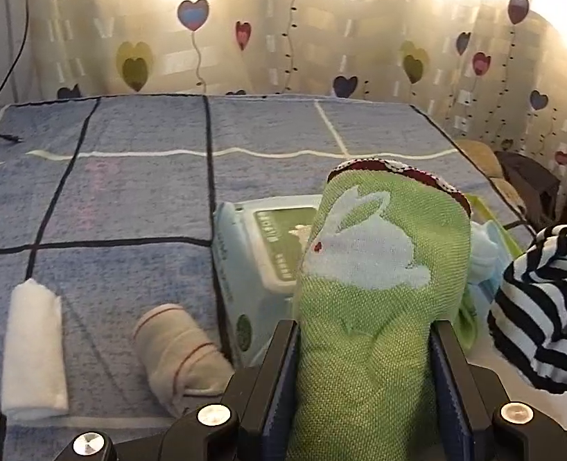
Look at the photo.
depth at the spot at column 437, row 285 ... 11.5 centimetres.
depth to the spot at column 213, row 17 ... 55.1 centimetres.
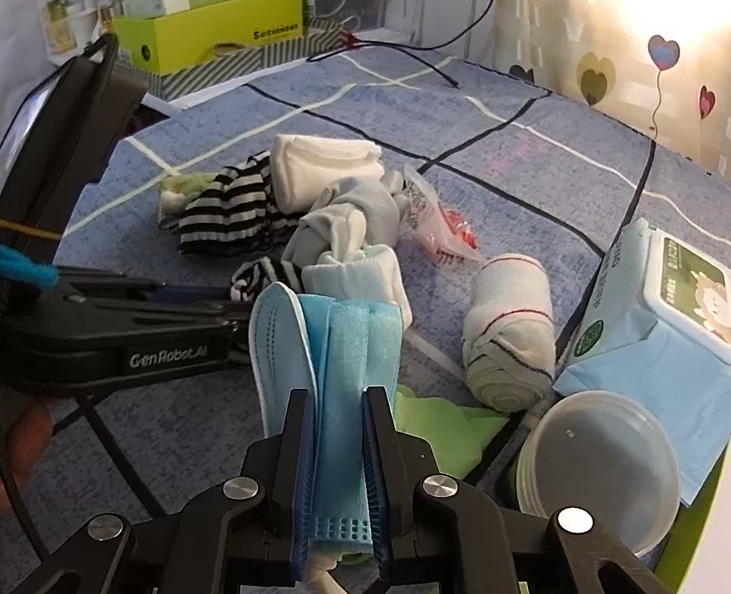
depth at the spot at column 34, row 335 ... 9.2 centimetres.
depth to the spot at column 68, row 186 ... 10.3 centimetres.
